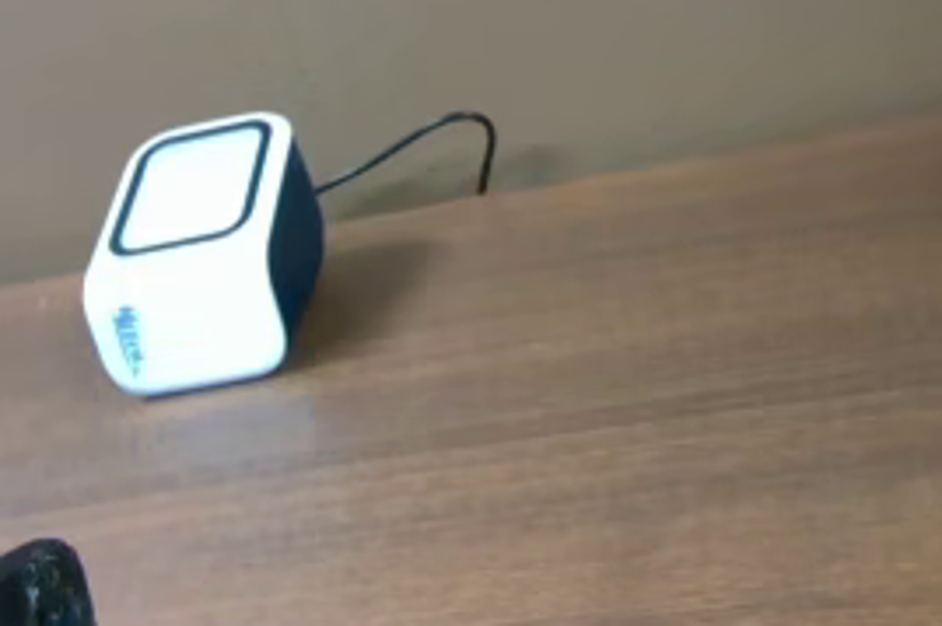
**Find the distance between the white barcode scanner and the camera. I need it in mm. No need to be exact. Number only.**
508

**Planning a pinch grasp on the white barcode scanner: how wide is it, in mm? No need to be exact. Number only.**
108

